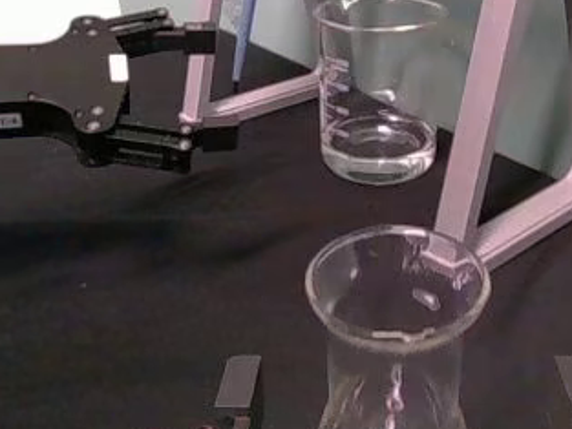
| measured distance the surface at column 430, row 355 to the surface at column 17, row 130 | 10in |
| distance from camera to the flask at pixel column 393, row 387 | 7in |
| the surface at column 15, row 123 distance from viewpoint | 14in |
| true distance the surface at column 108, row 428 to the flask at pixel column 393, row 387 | 8in |
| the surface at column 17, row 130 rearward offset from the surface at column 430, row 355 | 8in |
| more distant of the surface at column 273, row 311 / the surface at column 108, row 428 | the surface at column 273, row 311 |
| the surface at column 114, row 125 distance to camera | 14in |
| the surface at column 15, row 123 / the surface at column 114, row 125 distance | 2in |
